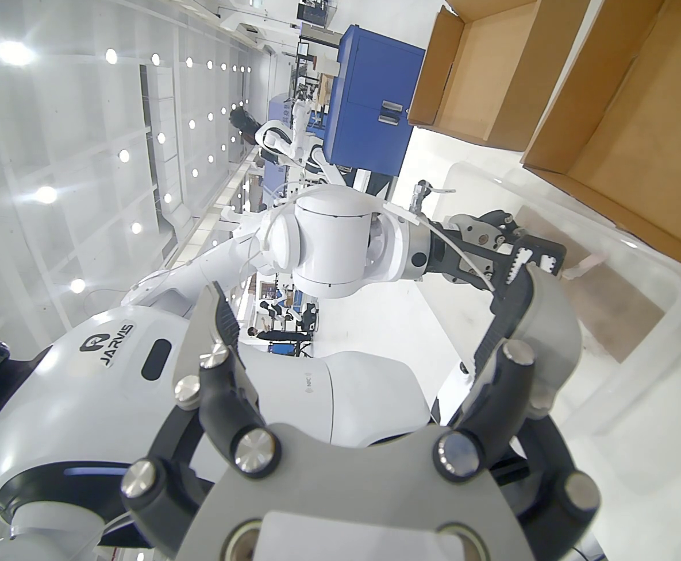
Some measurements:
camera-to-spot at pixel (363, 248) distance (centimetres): 26.8
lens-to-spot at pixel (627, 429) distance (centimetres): 23.0
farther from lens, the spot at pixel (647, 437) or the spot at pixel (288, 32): spot at pixel (288, 32)
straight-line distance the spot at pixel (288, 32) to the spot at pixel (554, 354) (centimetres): 807.7
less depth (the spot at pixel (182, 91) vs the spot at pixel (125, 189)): spot at pixel (125, 189)
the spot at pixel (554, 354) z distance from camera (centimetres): 7.6
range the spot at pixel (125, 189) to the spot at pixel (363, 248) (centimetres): 583.2
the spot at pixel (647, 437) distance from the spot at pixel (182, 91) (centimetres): 738.9
